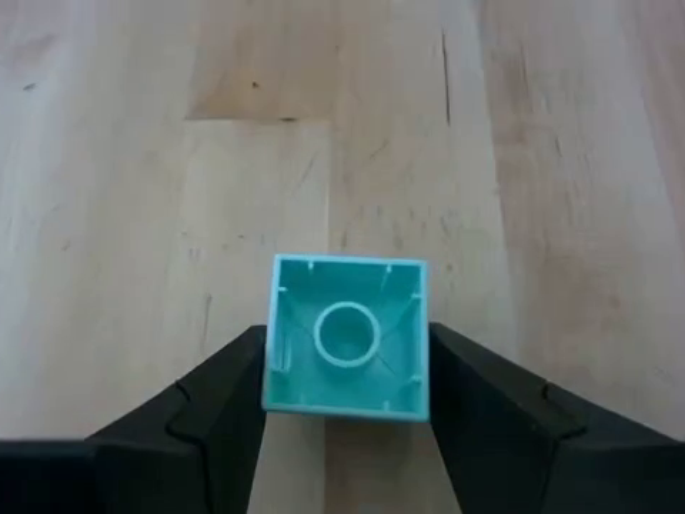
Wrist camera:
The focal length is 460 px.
How far away from the viewer does the spot at (455, 384) sit? Report lengths in m. A rough figure will do. 0.09 metres
From the spot at (560, 212), how far is the small teal block at (347, 339)? Report lengths in m. A rough figure will do. 0.07 metres
How far is the spot at (455, 384) from the spot at (227, 330)? Report lengths in m. A rough figure will do. 0.06 metres
